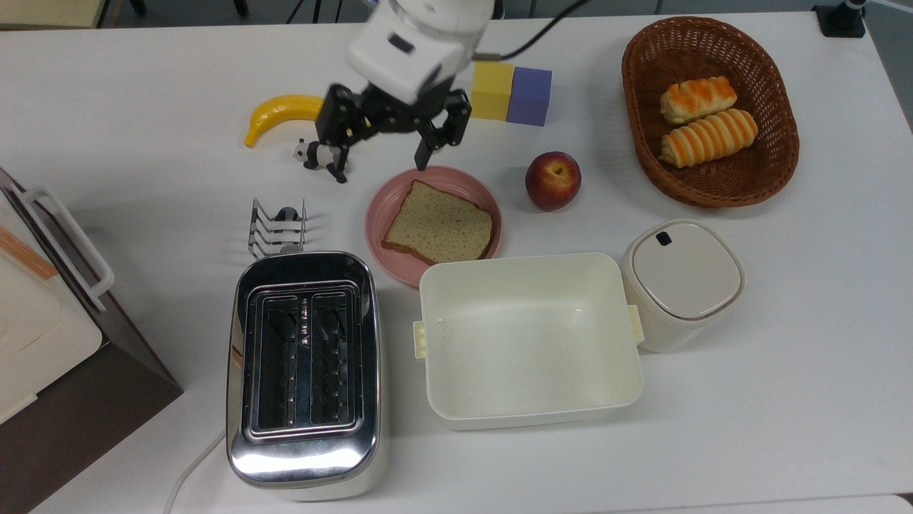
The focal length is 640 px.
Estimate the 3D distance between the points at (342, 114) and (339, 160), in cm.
7.1
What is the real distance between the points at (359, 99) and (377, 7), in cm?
10.7
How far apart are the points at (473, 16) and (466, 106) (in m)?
0.140
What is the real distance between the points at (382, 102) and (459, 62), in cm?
9.4
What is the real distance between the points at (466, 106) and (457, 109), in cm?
1.0
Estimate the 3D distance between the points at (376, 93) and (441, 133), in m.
0.112
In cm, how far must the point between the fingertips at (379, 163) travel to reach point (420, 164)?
4.4
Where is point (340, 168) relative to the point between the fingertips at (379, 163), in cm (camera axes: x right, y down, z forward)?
-3.7, 0.9, -2.9
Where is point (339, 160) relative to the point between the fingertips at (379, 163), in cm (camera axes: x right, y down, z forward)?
-3.6, 0.3, -3.8
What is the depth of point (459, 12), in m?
0.489
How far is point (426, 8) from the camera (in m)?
0.486
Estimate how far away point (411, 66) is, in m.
0.491
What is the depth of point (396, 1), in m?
0.498
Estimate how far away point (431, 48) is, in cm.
50.0
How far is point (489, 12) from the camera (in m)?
0.513
